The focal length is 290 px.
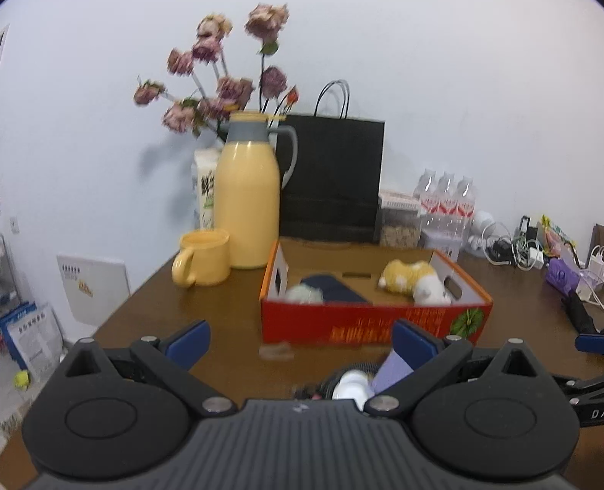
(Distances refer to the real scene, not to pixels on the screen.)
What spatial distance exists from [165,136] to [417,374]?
89.2 centimetres

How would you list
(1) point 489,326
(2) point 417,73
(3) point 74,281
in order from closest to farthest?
(1) point 489,326 → (2) point 417,73 → (3) point 74,281

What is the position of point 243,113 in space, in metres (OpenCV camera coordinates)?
(-0.112, -0.255, 0.505)

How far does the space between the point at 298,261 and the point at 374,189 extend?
26.3cm

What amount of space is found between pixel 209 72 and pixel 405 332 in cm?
84.0

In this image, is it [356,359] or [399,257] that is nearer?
[356,359]

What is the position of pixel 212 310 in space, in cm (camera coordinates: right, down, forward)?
(-14.1, 10.3, 42.6)

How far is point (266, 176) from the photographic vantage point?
542 mm

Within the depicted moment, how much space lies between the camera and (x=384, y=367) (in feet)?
0.82

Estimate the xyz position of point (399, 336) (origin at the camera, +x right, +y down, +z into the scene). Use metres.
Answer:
(0.047, 0.044, 0.126)

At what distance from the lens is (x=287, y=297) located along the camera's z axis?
0.39 meters

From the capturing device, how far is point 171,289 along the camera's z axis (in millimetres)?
474

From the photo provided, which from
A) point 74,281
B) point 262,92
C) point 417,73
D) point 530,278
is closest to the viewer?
point 262,92

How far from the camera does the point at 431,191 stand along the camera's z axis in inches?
29.20

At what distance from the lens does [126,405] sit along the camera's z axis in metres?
0.05

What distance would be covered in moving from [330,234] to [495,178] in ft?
1.87

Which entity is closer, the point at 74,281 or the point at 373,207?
the point at 373,207

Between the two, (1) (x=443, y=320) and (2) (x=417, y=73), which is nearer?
(1) (x=443, y=320)

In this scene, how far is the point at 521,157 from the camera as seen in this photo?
0.70 m

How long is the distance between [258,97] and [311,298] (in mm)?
562

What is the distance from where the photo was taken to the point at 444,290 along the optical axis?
0.44m

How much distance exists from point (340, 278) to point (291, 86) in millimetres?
527

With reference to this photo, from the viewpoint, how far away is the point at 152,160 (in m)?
0.78
